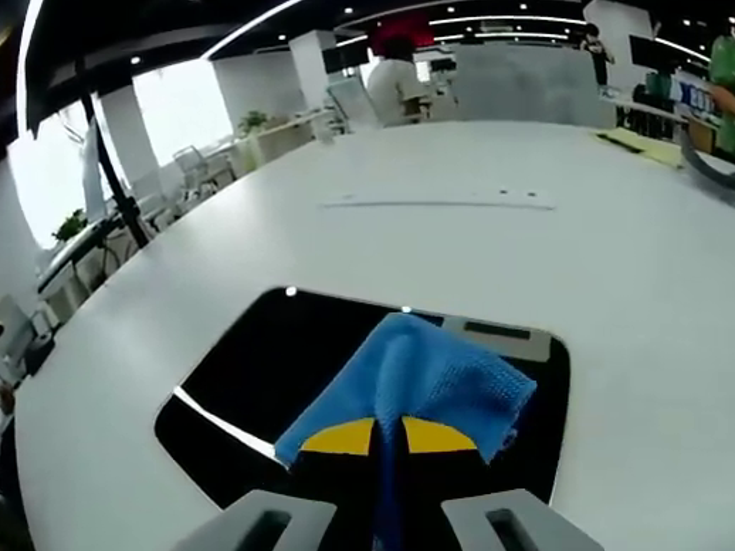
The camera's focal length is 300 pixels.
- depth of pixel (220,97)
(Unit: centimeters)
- Estimated at 409.2 cm.
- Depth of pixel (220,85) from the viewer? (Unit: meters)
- Approximately 4.028 m.
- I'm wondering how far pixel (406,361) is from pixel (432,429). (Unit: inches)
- Just about 1.4 in.
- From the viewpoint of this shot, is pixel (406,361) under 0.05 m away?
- Nope
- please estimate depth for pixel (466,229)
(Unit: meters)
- Roughly 0.266 m.
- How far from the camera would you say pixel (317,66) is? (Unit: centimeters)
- Estimated at 475.6 cm.
